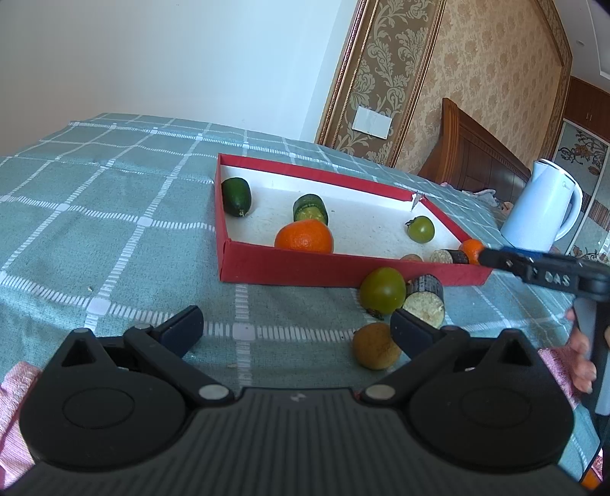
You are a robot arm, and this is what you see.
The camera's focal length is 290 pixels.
Is point column 379, row 377 farther from the camera than the cloth seen at column 95, row 214, or is it the other way around? Tell me briefly.
Answer: Farther: the cloth seen at column 95, row 214
Between point column 453, row 201 and the cloth seen at column 95, row 214, what's the distance? Tell me briefly.
Answer: Around 77.7 centimetres, point to point.
What is the direct line distance between point column 374, row 248 and point column 385, row 300? Tell me briefly.
Answer: I'd say 11.1 centimetres.
How far apart are point column 394, row 177 and point column 470, row 164 in real space, point to point? Tell me briefly.
Answer: I get 94.4 centimetres.
Need depth of point column 336, row 113 from the camera. Tell me briefly.
Answer: 87.3 centimetres, roughly.
Point column 470, row 164 closer than point column 374, row 248? (yes/no)
Answer: no
Tell which is farther away: point column 394, row 177 or point column 385, row 300. Tell me briefly.
Answer: That's point column 394, row 177.
Is it more than 150 centimetres from the camera to point column 453, row 201? (yes/no)
Answer: no
